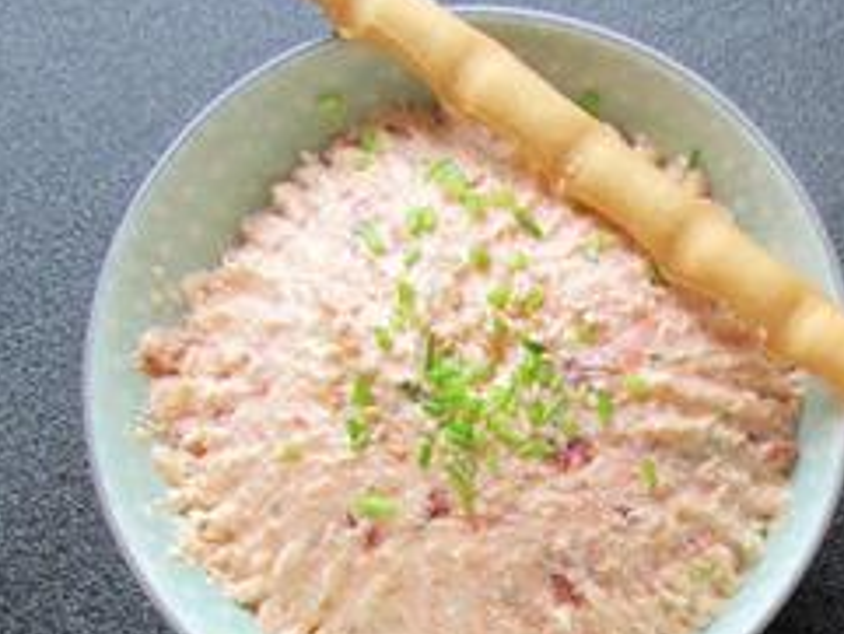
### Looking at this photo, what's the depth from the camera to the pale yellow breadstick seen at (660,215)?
roughly 509 millimeters

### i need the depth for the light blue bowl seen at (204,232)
roughly 528 millimeters

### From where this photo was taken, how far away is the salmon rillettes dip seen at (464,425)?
roughly 505 millimeters

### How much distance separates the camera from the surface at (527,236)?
roughly 519 millimeters

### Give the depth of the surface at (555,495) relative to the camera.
roughly 509 millimeters

